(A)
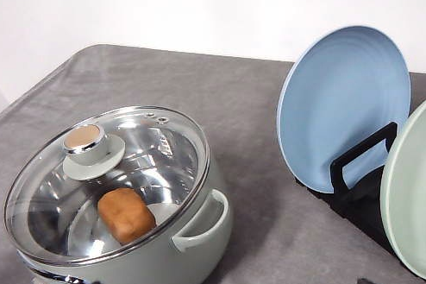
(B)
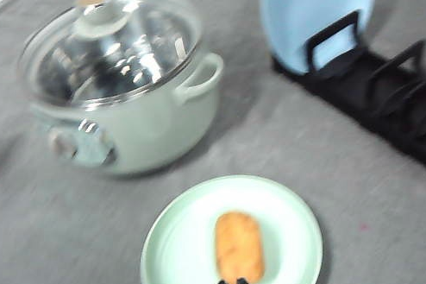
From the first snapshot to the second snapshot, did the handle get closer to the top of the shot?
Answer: yes
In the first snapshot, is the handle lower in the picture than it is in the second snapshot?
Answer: yes
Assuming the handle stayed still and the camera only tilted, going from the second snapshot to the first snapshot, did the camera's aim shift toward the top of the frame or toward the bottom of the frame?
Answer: toward the top of the frame
